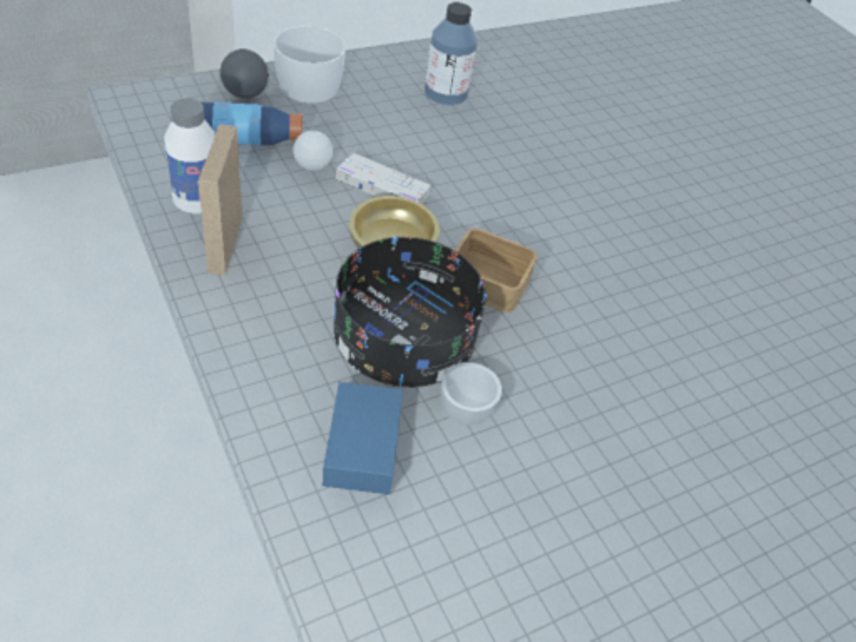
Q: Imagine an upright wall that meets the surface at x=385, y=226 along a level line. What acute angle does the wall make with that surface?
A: roughly 88°
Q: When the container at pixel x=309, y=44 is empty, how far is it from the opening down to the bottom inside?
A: roughly 5 cm
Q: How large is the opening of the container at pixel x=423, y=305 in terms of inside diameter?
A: roughly 13 cm
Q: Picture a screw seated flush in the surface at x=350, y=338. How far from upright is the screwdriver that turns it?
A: roughly 90°
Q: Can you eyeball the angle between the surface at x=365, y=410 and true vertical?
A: roughly 90°
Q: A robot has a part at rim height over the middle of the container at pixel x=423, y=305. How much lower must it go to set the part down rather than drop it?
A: roughly 5 cm
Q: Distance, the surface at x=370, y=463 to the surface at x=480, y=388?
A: roughly 14 cm
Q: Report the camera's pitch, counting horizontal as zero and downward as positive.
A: roughly 48°
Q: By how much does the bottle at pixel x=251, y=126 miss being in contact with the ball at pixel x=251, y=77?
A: roughly 4 cm
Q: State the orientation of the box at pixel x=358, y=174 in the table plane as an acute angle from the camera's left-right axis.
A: roughly 27°
